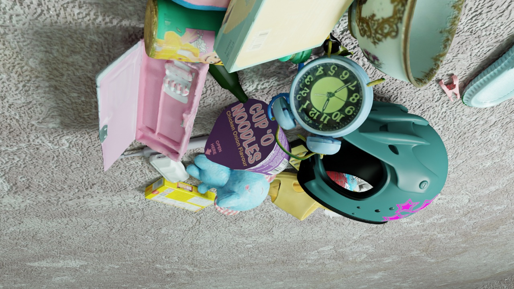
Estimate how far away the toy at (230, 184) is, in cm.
76.7
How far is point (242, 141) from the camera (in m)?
0.59
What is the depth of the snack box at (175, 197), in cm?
86.3
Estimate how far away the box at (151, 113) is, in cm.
53.4
